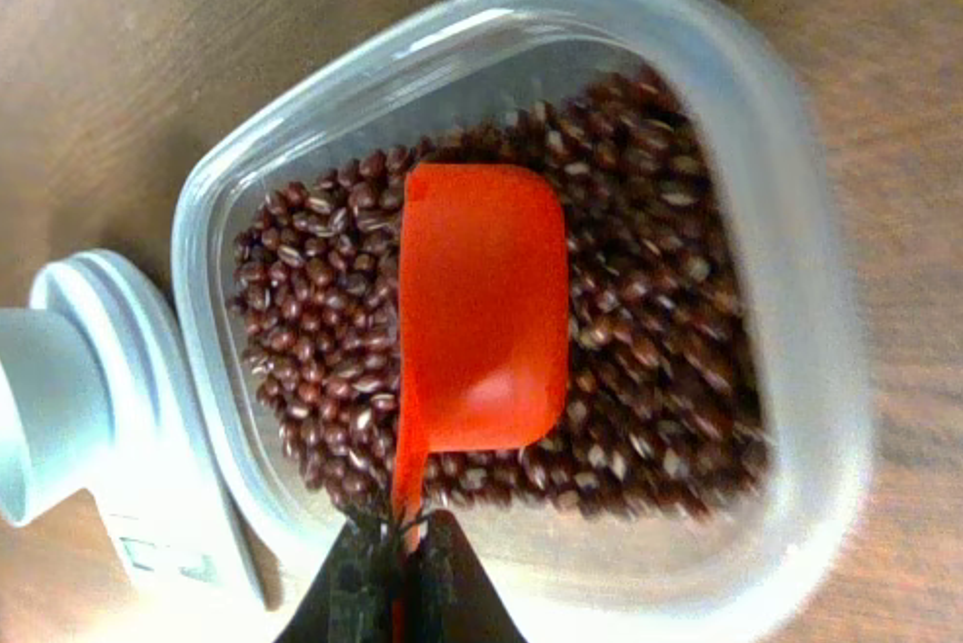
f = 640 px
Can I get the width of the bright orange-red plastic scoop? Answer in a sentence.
I'd estimate 0.034m.
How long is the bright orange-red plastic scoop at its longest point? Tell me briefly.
Approximately 0.057m.
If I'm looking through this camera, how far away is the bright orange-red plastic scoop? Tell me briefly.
0.122m.
